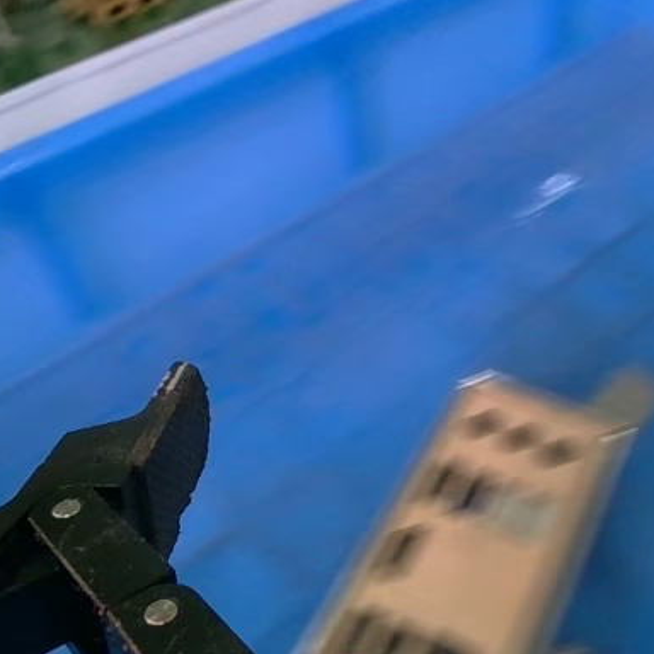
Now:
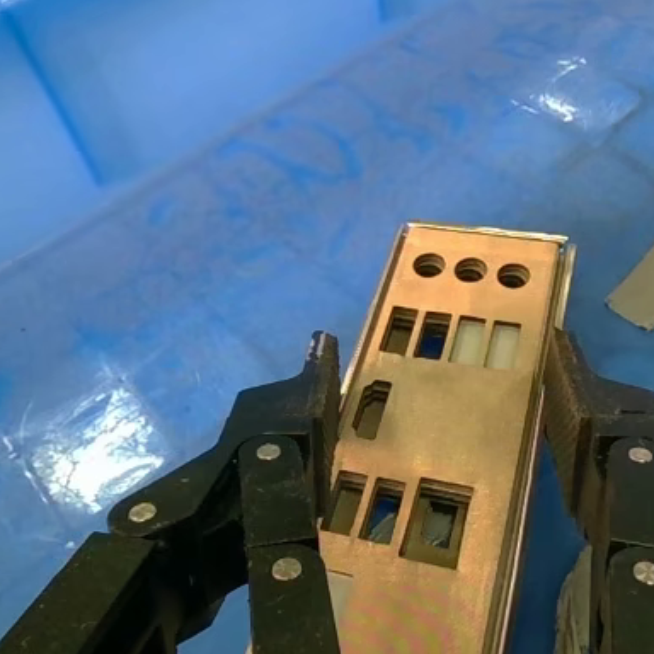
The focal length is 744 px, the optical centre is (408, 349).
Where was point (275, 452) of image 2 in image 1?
on the gripper
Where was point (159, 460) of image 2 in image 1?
hidden
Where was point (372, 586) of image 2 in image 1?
out of view
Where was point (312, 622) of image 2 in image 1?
on the gripper
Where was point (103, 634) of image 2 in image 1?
on the gripper
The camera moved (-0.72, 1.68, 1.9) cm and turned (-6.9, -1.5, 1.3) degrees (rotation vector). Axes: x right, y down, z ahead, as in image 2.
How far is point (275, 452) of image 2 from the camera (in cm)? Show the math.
Same point in image 1: it moves with the camera, so can't triangulate
Depth by eye ~ 11.8 cm
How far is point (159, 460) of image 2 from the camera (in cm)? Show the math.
Same point in image 1: hidden, so can't triangulate
Depth by eye ~ 20.4 cm
